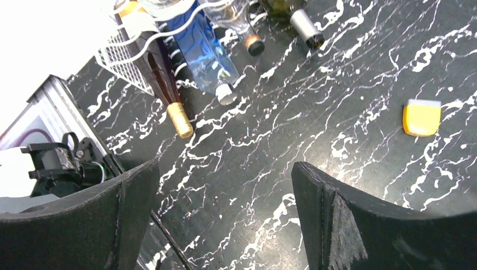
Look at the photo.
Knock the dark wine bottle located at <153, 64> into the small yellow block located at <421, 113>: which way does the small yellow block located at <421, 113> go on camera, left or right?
right
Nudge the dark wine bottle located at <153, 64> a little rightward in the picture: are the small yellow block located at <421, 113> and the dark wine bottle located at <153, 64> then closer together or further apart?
closer together
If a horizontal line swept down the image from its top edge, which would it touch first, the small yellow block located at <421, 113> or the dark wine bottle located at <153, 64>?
the dark wine bottle
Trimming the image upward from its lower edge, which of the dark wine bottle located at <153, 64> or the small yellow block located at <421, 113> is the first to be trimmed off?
the small yellow block
